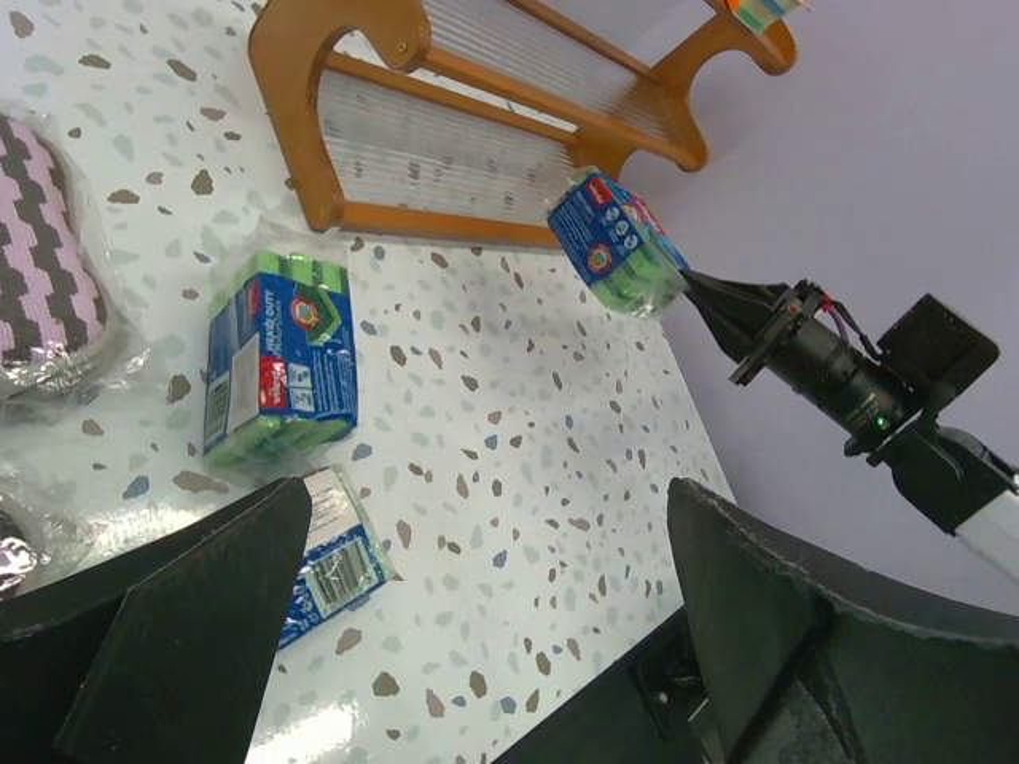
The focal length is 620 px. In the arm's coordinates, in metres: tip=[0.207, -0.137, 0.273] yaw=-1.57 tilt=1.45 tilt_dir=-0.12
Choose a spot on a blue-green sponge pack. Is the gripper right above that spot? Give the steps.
Blue-green sponge pack: pixel (281, 397)
Going straight down, the gripper lands at: (143, 638)
Error right in the image ≈ 0.014 m
Error up in the image ≈ 0.115 m
Image right, in the arm's axes = (cos(yaw), sin(yaw)) = (cos(-1.57), sin(-1.57)) = (0.001, -1.000)
Image up, in the arm's axes = (-sin(yaw), cos(yaw)) = (1.000, 0.001)
Move = error right * image right + error up * image up = 0.014 * (0.001, -1.000) + 0.115 * (1.000, 0.001) = (0.115, -0.014) m
Target = tip + move = (0.207, -0.137) + (0.115, -0.014) = (0.322, -0.151) m
Distance to move = sqrt(0.115^2 + (-0.014)^2) = 0.116 m
Lined up (within 0.02 m)? 0.116 >= 0.02, so no
